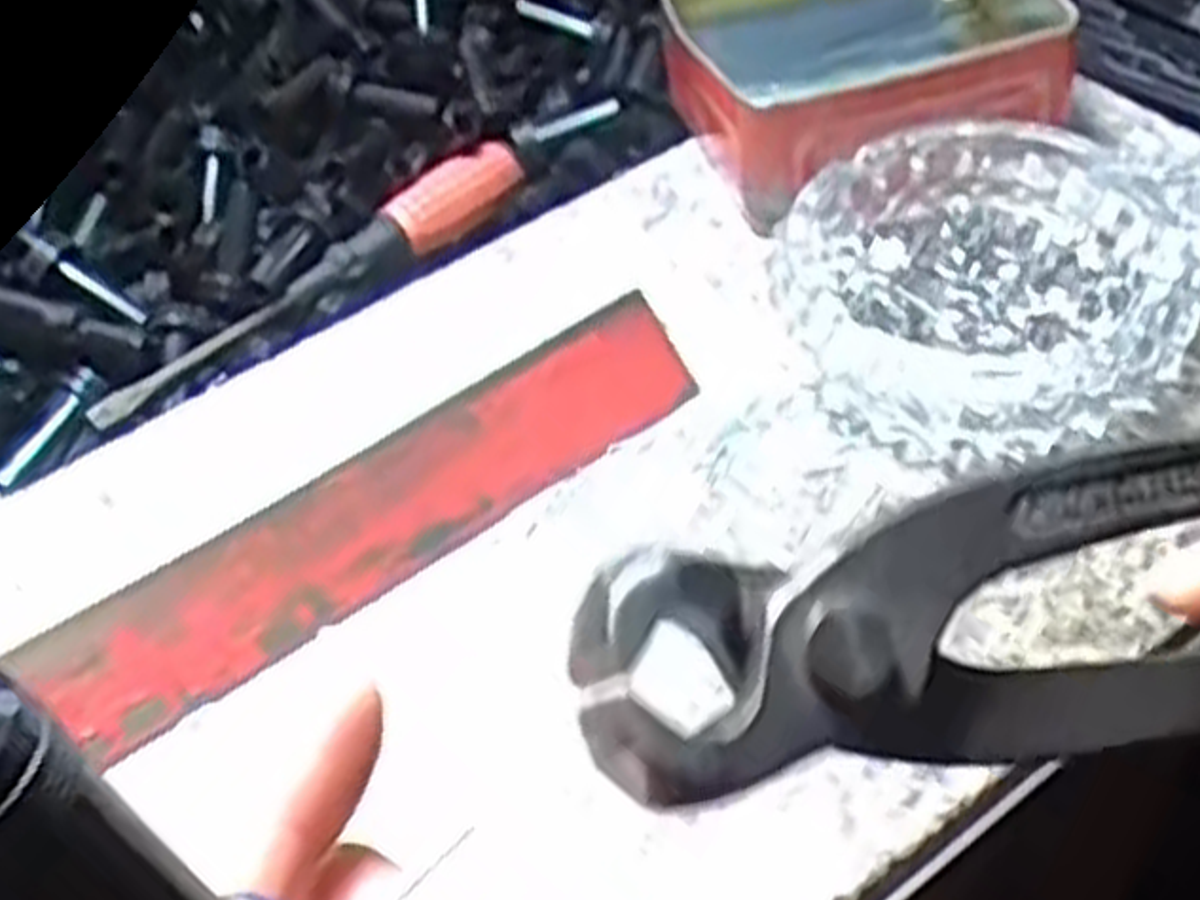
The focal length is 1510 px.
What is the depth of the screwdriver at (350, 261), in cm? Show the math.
Edges: (104, 434), (513, 151)
True size across the view: about 15.8 cm
Size in pixels = sqrt((513 - 104)^2 + (434 - 151)^2) = 497 px
Depth = focal length * true size / size in pixels = 1510 * 15.8 / 497 = 48.0 cm
